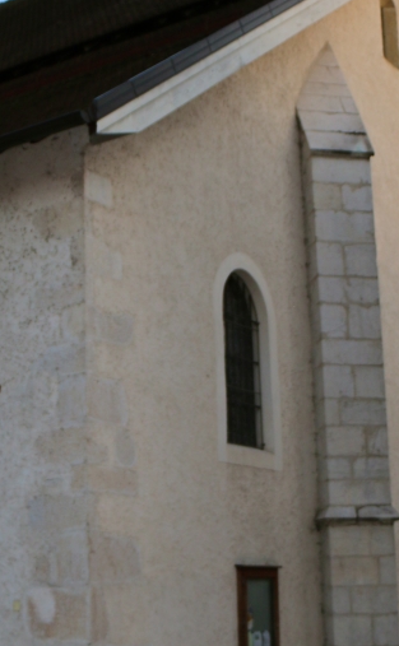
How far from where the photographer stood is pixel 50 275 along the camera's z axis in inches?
407

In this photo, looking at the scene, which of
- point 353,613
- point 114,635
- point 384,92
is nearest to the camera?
point 114,635

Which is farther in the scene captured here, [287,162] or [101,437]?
[287,162]

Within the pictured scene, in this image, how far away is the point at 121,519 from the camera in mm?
10191

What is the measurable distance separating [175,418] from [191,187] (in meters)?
2.10

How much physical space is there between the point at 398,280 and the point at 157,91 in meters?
5.84

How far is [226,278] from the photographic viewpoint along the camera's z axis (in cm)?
1207

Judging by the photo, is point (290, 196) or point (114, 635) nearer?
point (114, 635)

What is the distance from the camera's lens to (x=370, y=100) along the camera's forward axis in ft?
50.6

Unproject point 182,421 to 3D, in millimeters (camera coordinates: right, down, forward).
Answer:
(-141, 817, 11074)

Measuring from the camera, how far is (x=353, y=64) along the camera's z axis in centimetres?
1506

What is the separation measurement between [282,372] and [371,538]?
179 cm

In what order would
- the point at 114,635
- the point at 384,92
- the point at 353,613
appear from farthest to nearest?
the point at 384,92 → the point at 353,613 → the point at 114,635

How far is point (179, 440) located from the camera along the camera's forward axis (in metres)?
11.0

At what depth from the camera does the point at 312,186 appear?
13.6 metres

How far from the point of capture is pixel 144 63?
38.5ft

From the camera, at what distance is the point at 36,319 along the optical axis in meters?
10.4

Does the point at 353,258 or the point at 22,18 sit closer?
the point at 353,258

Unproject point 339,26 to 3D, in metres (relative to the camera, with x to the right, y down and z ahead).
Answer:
(1.57, -3.34, 14.84)

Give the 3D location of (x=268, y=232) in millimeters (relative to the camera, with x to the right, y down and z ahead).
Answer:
(666, -883, 12876)

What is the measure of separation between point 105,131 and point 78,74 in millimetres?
3058

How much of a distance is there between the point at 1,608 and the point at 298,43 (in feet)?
22.3

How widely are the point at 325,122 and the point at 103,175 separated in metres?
3.98
